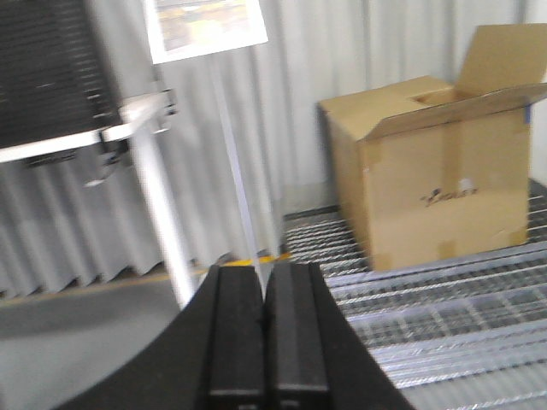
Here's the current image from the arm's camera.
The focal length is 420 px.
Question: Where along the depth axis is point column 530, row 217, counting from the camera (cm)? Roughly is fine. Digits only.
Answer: 150

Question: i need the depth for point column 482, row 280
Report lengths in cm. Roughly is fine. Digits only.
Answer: 131

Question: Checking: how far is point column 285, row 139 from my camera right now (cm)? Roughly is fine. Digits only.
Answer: 187

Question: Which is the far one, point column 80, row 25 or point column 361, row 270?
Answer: point column 361, row 270

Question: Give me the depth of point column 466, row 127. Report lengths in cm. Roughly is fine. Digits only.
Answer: 119

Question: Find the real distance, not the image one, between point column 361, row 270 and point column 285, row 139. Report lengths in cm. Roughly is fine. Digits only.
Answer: 71

